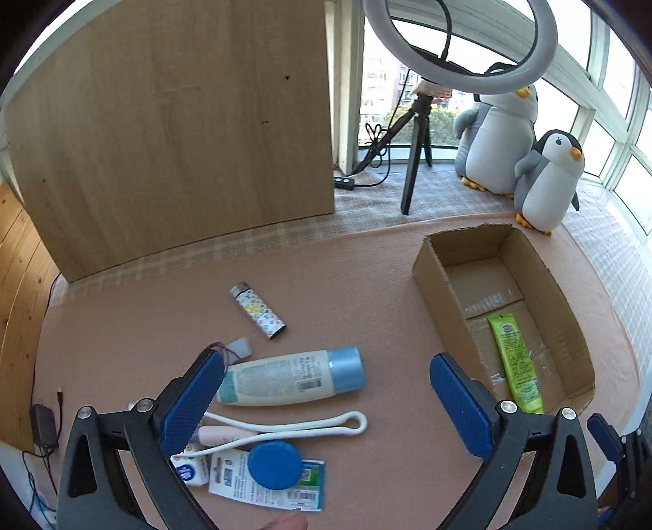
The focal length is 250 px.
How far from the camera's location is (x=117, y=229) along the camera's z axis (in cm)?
28.8

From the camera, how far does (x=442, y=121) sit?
43.1cm

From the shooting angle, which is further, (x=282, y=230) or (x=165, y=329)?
(x=282, y=230)

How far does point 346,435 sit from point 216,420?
125 mm

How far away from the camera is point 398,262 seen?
319 millimetres

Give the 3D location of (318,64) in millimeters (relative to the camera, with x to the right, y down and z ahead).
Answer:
(-8, -250, 218)

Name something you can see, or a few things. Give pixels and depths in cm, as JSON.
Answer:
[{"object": "round blue lid", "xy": [274, 465], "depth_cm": 15.5}, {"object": "white looped strap", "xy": [294, 428], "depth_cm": 19.0}, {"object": "flat printed packet", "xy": [234, 480], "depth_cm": 14.6}, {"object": "pink-covered bench", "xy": [367, 277], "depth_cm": 30.6}, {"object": "patterned lighter", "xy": [258, 311], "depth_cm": 27.2}, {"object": "wooden board", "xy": [171, 135], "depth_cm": 23.2}]

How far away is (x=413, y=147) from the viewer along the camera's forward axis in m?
0.333

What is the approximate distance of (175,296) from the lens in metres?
0.291

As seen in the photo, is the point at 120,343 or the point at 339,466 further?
the point at 120,343

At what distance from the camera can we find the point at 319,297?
29.2 cm

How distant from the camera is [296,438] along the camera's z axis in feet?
0.639

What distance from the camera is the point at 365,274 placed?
1.015 feet

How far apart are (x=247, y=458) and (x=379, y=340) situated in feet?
0.583

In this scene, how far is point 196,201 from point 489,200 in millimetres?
529

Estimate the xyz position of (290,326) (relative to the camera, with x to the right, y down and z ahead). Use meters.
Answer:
(-0.039, 0.057, 0.270)

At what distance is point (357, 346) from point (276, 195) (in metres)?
0.227

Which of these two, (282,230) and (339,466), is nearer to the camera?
(339,466)
